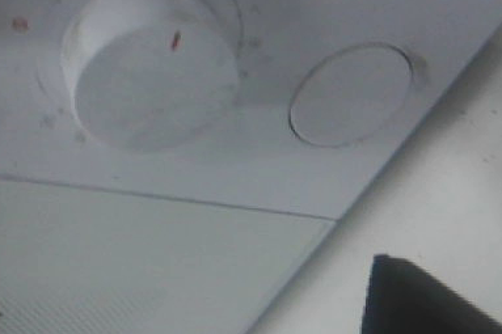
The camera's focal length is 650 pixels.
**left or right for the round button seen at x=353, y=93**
The round button seen at x=353, y=93? right.

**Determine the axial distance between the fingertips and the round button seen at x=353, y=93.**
Roughly 0.067 metres ahead of the tips.

